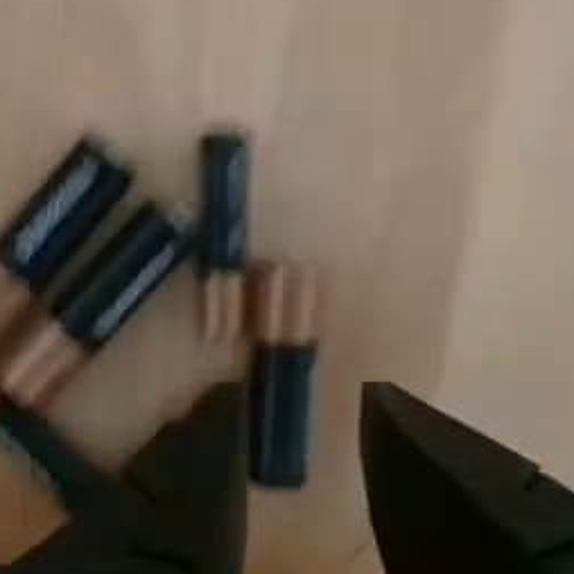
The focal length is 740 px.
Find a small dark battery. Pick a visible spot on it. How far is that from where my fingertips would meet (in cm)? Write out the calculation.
Where the fingertips would meet: at (301, 410), depth ≈ 10.9 cm
Small dark battery: at (84, 188), depth ≈ 14.3 cm
Forward = object depth - fingertip depth = 14.3 - 10.9 = 3.4 cm
Right of the fingertips ≈ -3.9 cm
Down from the fingertips ≈ -3.7 cm
Total distance = sqrt(forward^2 + right^2 + down^2) = sqrt(3.4^2 + (-3.9)^2 + (-3.7)^2) = 6.4 cm
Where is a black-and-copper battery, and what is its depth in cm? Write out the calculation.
Position in the image: (285, 285)
Opposite edges: (278, 487), (286, 265)
Apparent size = sqrt((286 - 278)^2 + (487 - 265)^2) = 222 px
Actual size ≈ 4.6 cm
Distance from the camera = focal length * actual size / apparent size = 740 * 4.6 / 222 = 15.3 cm
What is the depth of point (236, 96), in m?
0.153
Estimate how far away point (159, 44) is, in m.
0.150
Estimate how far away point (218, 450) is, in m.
0.083
